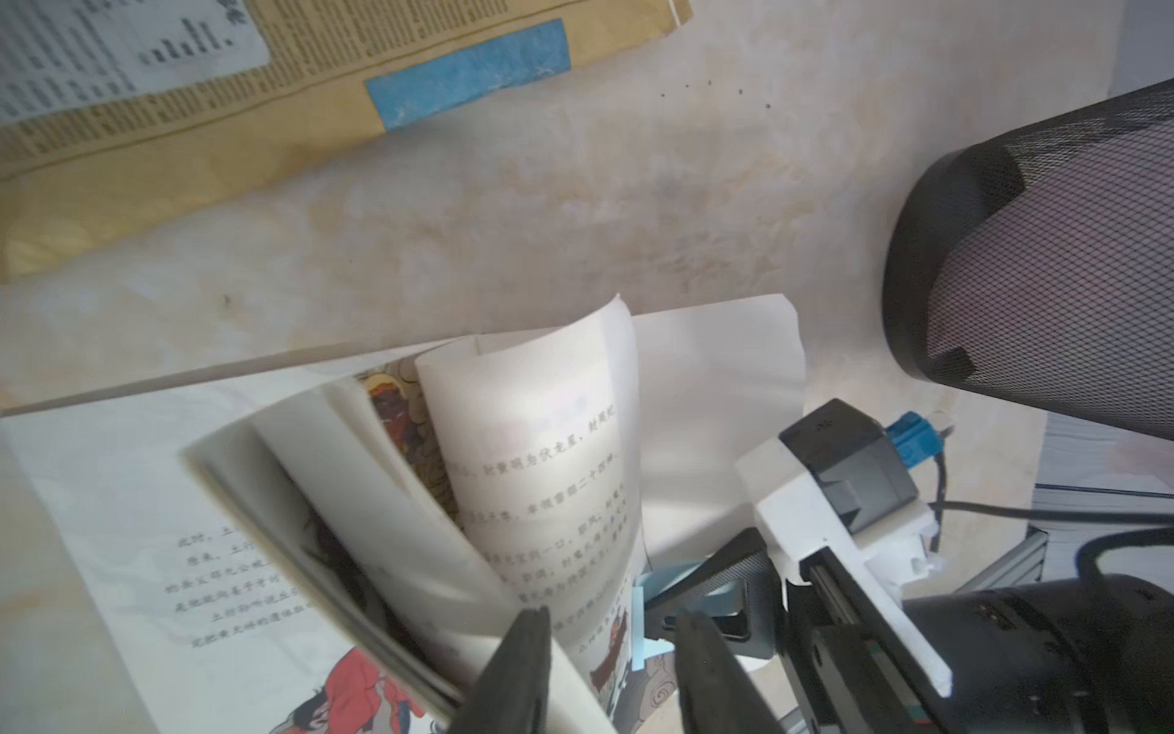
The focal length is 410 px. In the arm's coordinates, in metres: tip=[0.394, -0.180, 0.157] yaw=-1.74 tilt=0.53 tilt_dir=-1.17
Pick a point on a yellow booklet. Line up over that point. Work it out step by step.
Yellow booklet: at (192, 159)
Where the gripper would land: (524, 502)
Error right in the picture ≈ -0.094 m
Error up in the picture ≈ 0.112 m
Picture right, in the arm's axes = (cos(yaw), sin(yaw)) = (cos(-1.74), sin(-1.74)) = (-0.168, -0.986)
Picture up, in the arm's axes = (-sin(yaw), cos(yaw)) = (0.986, -0.168)
Move = error right × picture right + error up × picture up = -0.094 × (-0.168, -0.986) + 0.112 × (0.986, -0.168) = (0.126, 0.074) m
Target = tip + move = (0.394, -0.180) + (0.126, 0.074) = (0.520, -0.106) m
Length of the move = √(0.126² + 0.074²) = 0.146 m
Lined up before the move (within 0.02 m)? 0.146 ≥ 0.02, so no
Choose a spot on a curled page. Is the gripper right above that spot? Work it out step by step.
Curled page: at (541, 458)
Where the gripper would land: (524, 502)
Error right in the picture ≈ 0.007 m
Error up in the picture ≈ 0.015 m
Picture right, in the arm's axes = (cos(yaw), sin(yaw)) = (cos(-1.74), sin(-1.74)) = (-0.168, -0.986)
Picture up, in the arm's axes = (-sin(yaw), cos(yaw)) = (0.986, -0.168)
Move = error right × picture right + error up × picture up = 0.007 × (-0.168, -0.986) + 0.015 × (0.986, -0.168) = (0.014, -0.009) m
Target = tip + move = (0.394, -0.180) + (0.014, -0.009) = (0.408, -0.189) m
Length of the move = √(0.014² + (-0.009)²) = 0.017 m
Lined up (within 0.02 m)? 0.017 < 0.02, so yes
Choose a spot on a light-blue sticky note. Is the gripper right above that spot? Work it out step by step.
Light-blue sticky note: at (662, 579)
Where the gripper would land: (524, 502)
Error right in the picture ≈ 0.080 m
Error up in the picture ≈ -0.072 m
Picture right, in the arm's axes = (cos(yaw), sin(yaw)) = (cos(-1.74), sin(-1.74)) = (-0.168, -0.986)
Picture up, in the arm's axes = (-sin(yaw), cos(yaw)) = (0.986, -0.168)
Move = error right × picture right + error up × picture up = 0.080 × (-0.168, -0.986) + (-0.072) × (0.986, -0.168) = (-0.084, -0.067) m
Target = tip + move = (0.394, -0.180) + (-0.084, -0.067) = (0.310, -0.247) m
Length of the move = √((-0.084)² + (-0.067)²) = 0.107 m
Lined up (within 0.02 m)? 0.107 ≥ 0.02, so no
